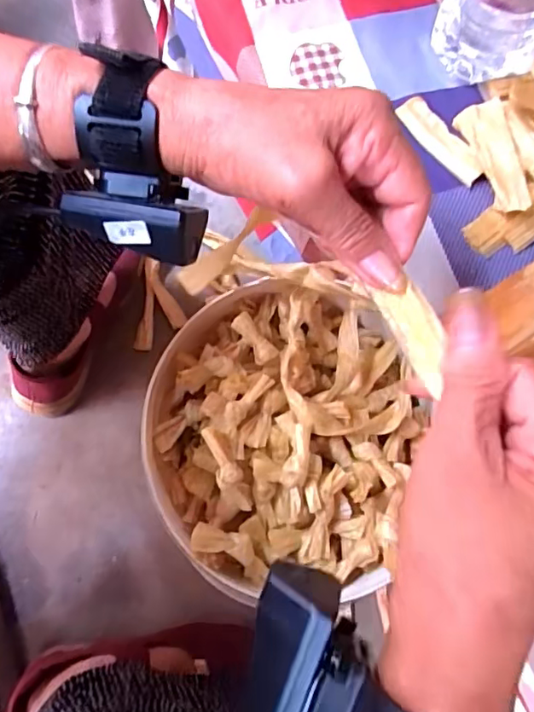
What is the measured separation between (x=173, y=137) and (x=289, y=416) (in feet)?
0.850

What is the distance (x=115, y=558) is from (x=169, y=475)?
247 mm

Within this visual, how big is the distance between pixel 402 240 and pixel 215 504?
0.278 metres

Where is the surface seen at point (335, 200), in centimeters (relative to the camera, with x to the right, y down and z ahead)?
(2.7, -6.4, 21.2)

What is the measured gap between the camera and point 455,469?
0.188 meters

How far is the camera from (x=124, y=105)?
8.30 inches

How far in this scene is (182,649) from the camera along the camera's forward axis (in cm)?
59.1

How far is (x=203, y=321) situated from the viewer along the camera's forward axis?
1.510 ft

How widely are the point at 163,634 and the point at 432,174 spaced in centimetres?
52.4

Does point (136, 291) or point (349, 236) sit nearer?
point (349, 236)

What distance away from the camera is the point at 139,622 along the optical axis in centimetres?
63.1

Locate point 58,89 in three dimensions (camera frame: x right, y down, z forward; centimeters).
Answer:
(-8.8, -11.3, 21.1)

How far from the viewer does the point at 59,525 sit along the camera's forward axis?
2.155 ft

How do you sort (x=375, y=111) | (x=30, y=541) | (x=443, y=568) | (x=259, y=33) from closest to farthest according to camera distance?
(x=443, y=568) → (x=375, y=111) → (x=259, y=33) → (x=30, y=541)

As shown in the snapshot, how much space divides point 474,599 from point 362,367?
1.021 ft

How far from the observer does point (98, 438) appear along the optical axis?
668 mm

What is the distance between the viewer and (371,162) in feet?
0.717

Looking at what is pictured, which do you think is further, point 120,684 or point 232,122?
point 120,684

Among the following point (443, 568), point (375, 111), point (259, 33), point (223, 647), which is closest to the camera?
point (443, 568)

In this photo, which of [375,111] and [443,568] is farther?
[375,111]

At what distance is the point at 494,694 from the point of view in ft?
0.604

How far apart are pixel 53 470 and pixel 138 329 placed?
7.67 inches

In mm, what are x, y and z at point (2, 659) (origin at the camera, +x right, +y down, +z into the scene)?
(-275, 304, 605)
